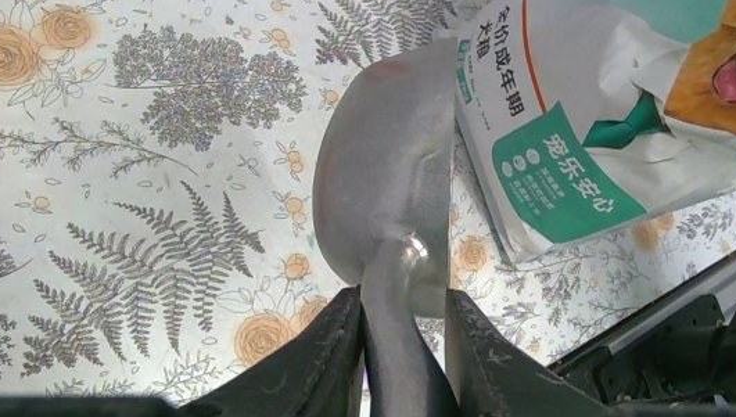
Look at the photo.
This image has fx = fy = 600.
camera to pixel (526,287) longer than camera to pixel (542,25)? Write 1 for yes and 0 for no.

1

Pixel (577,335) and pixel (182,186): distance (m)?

0.358 m

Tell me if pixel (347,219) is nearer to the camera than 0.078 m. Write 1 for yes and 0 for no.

0

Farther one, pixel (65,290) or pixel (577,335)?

Pixel (577,335)

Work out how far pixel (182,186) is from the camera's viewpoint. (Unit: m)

0.404 m

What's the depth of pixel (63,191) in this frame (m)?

0.373 m

